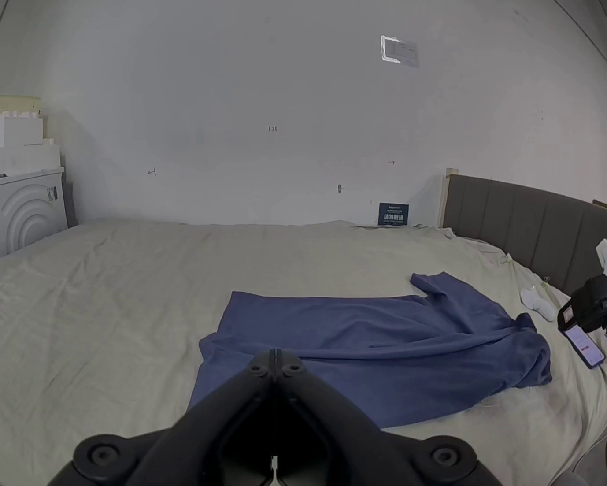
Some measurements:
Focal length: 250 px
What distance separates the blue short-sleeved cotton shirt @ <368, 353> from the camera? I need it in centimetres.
From the lens, the blue short-sleeved cotton shirt @ <368, 353> is about 37.6 centimetres away.
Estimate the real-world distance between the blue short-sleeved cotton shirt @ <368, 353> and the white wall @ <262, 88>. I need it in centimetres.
The vector from the blue short-sleeved cotton shirt @ <368, 353> to the white wall @ <262, 88> has a length of 118.0 centimetres.
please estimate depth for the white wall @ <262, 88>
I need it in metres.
The estimated depth of the white wall @ <262, 88> from the camera is 1.050 metres.
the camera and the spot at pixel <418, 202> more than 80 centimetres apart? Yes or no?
yes
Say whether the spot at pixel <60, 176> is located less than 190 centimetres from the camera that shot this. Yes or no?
yes
